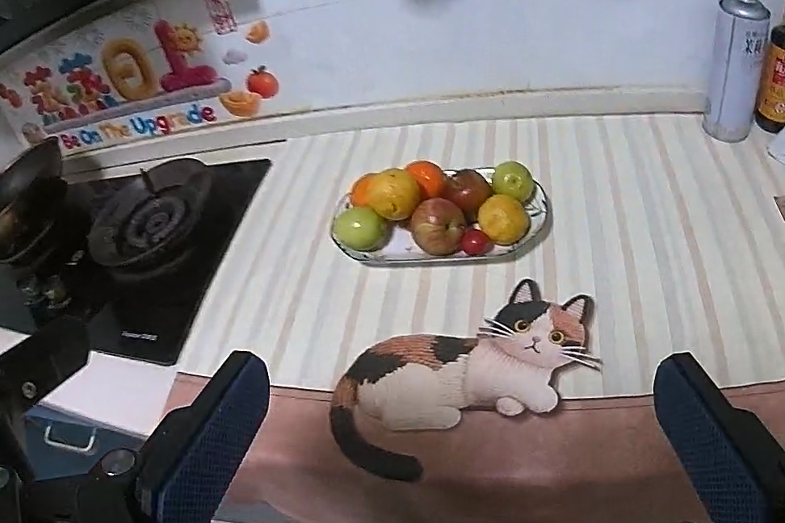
Query: If the arm picks up objects in order from the left of the image to the right, which does it grab first, the silver canister or the dark red apple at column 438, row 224?
Result: the dark red apple
Query: Dragging a cursor across the photo from the right edge to the left edge, which would it pass first, the dark red apple or the silver canister?
Result: the silver canister
